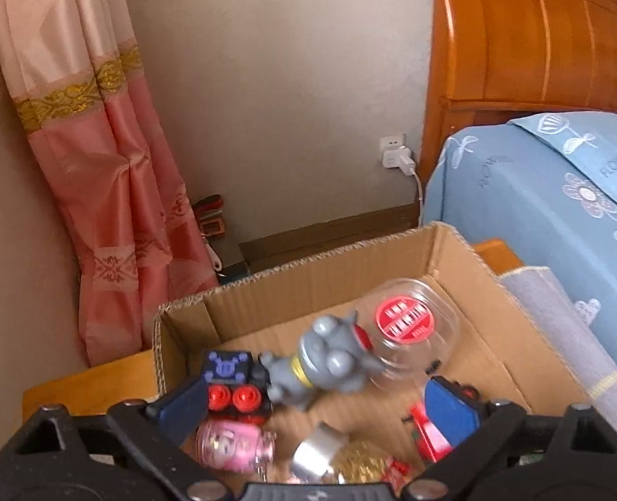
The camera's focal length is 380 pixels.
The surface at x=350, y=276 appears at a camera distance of 0.315 m.
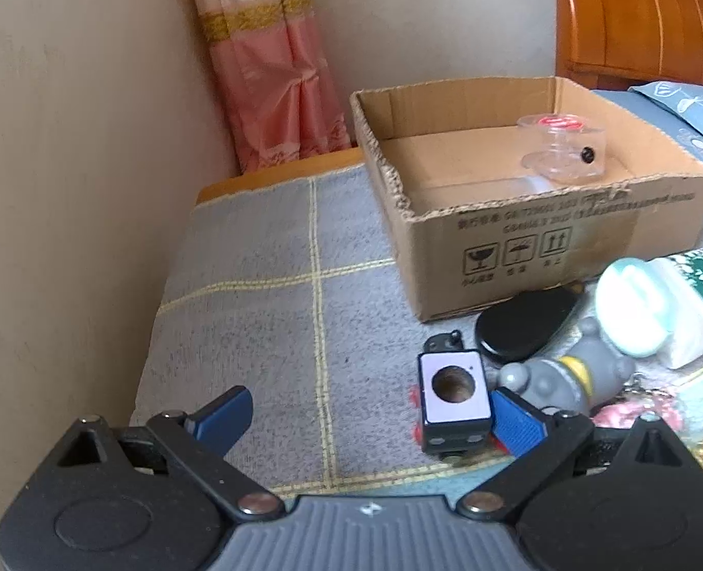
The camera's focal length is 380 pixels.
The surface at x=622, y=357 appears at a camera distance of 0.146 m.
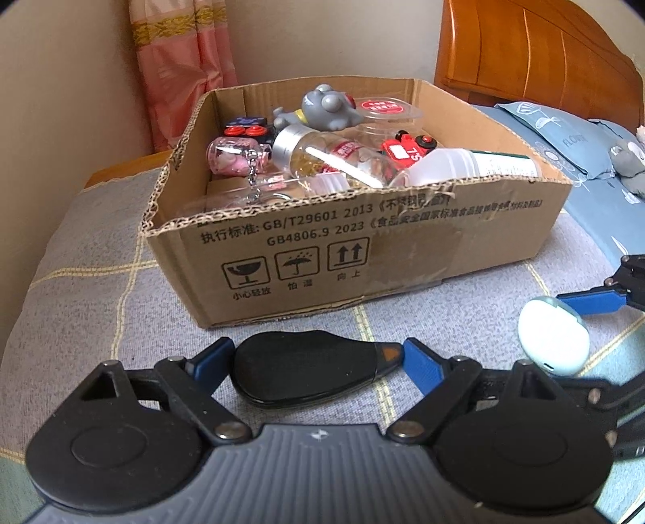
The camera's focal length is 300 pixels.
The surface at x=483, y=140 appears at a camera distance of 0.225 m.
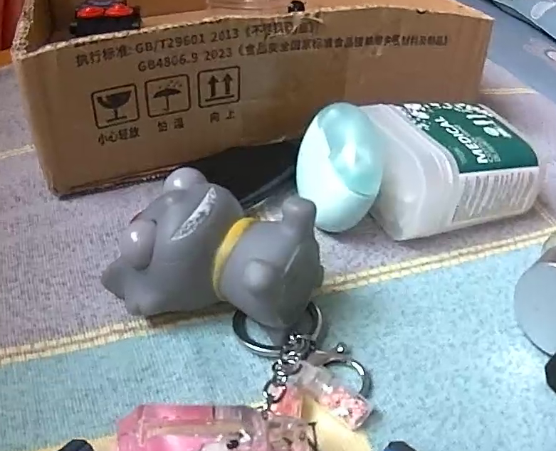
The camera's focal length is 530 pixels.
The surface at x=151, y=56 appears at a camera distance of 0.220 m.
